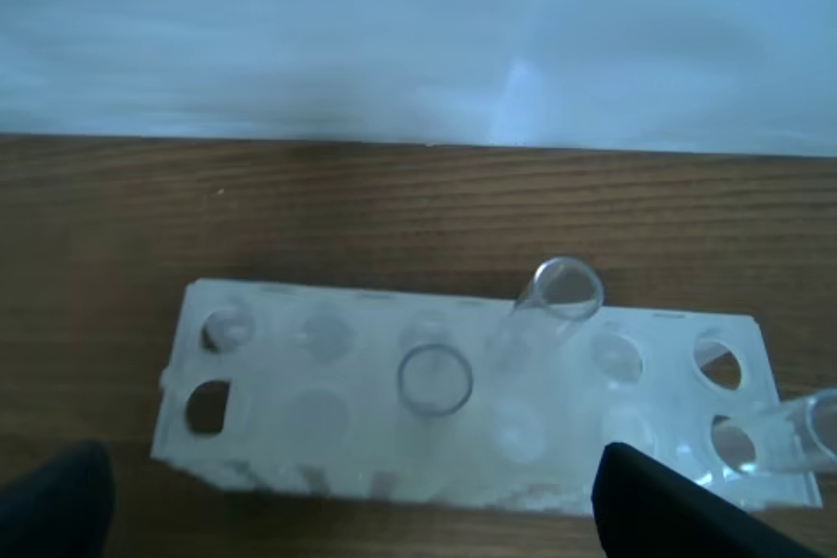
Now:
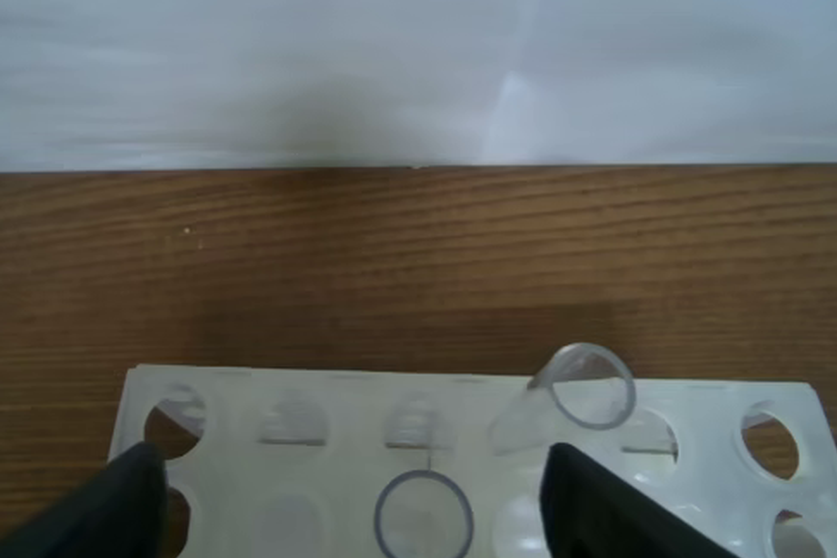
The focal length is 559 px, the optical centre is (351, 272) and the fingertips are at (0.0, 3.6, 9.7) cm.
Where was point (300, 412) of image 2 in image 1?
[331, 324]
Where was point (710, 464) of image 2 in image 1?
[667, 376]
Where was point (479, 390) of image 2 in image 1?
[479, 310]
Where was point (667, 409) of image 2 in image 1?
[634, 333]
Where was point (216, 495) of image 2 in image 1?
[259, 384]
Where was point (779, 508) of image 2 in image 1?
[716, 412]
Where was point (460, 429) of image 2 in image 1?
[464, 342]
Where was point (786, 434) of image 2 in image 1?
[733, 361]
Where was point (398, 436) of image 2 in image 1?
[413, 343]
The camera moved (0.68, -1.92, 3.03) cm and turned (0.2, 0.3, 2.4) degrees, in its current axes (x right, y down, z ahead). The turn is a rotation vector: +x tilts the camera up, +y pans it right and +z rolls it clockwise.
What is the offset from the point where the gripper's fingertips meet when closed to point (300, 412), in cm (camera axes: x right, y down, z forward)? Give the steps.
Match in image 1: (331, 324)
Lens distortion: small
With the camera's turn undone = (331, 324) rotated by (-0.2, -0.3, -2.4) degrees = (330, 327)
Disparity in y = 327 − 412 = -85 px
Pixels from centre = 327 − 272 = 55 px
Depth = (focal length × move down − pixels from centre × move ahead) / disparity = (559 × (-1.92) − 55 × 3.03) / (-85) = (-1073.28 − 166.65) / (-85) = -1239.93 / (-85) = 14.6 cm
Right of the camera = (x − centre x) × depth / focal length = (300 − 351) × 14.6 / 559 = -1.3 cm
Down from the camera = (y − centre y) × depth / focal length = (412 − 272) × 14.6 / 559 = 3.7 cm
From the fingertips = (right, down, depth) − fingertips = (-1.3, 3.7, 14.6) − (0.0, 3.6, 9.7) = (-1.3, 0.1, 4.9) cm
Between the fingers? no
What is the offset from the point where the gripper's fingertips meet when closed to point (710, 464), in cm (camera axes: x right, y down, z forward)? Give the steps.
Match in image 1: (667, 376)
Lens distortion: small
With the camera's turn undone = (667, 376) rotated by (-0.2, -0.3, -2.4) degrees = (667, 364)
Disparity in y = 364 − 464 = -100 px
Pixels from centre = 364 − 272 = 92 px
Depth = (focal length × move down − pixels from centre × move ahead) / disparity = (559 × (-1.92) − 92 × 3.03) / (-100) = (-1073.28 − 278.76) / (-100) = -1352.04 / (-100) = 13.5 cm
Right of the camera = (x − centre x) × depth / focal length = (710 − 351) × 13.5 / 559 = 8.7 cm
Down from the camera = (y − centre y) × depth / focal length = (464 − 272) × 13.5 / 559 = 4.6 cm
From the fingertips = (right, down, depth) − fingertips = (8.7, 4.6, 13.5) − (0.0, 3.6, 9.7) = (8.7, 1.0, 3.8) cm
Between the fingers? no
